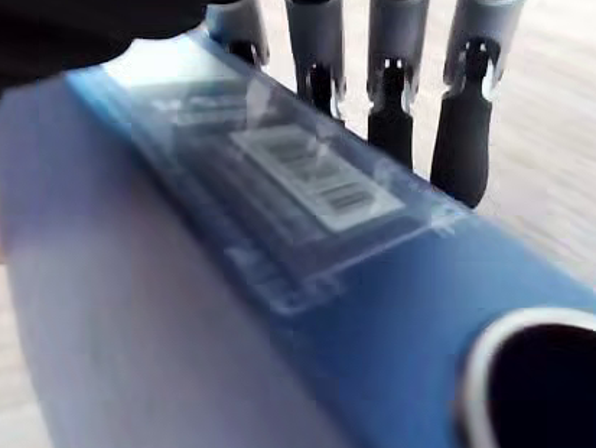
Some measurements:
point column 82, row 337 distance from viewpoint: 16 centimeters
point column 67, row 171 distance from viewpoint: 13 centimeters
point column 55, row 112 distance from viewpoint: 13 centimeters
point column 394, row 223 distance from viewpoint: 8 centimeters
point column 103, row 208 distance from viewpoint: 11 centimeters
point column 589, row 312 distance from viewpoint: 7 centimeters
